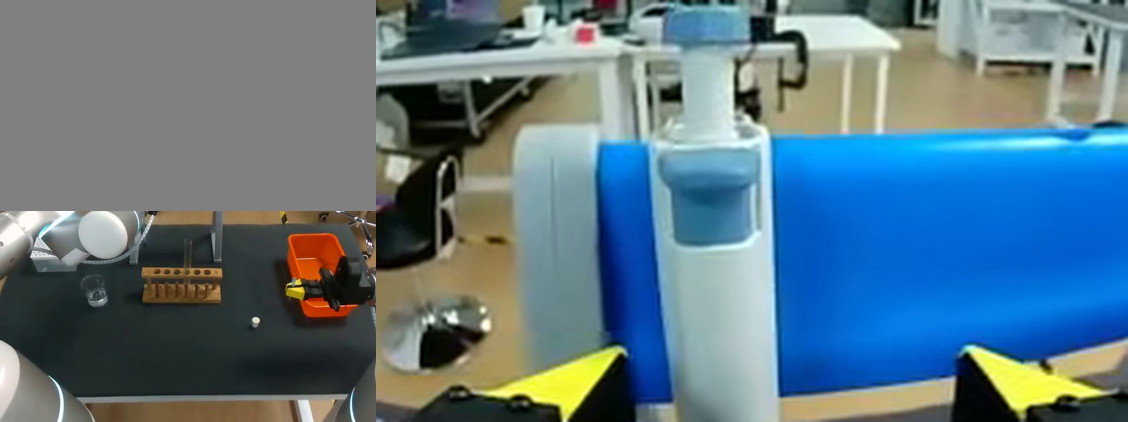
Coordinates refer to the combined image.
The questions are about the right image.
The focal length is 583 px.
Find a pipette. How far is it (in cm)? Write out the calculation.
Position in the image: (713, 332)
Edge pixels: (667, 348), (778, 343)
Size in the image = sqrt((778 - 667)^2 + (348 - 343)^2) = 111 px
Actual size ≈ 2.3 cm
Depth = focal length * actual size / size in the image = 583 * 2.3 / 111 = 12.1 cm
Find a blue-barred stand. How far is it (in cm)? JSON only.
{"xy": [1037, 245], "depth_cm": 15.2}
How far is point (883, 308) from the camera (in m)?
0.149
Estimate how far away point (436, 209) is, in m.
1.229
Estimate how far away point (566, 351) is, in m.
0.130
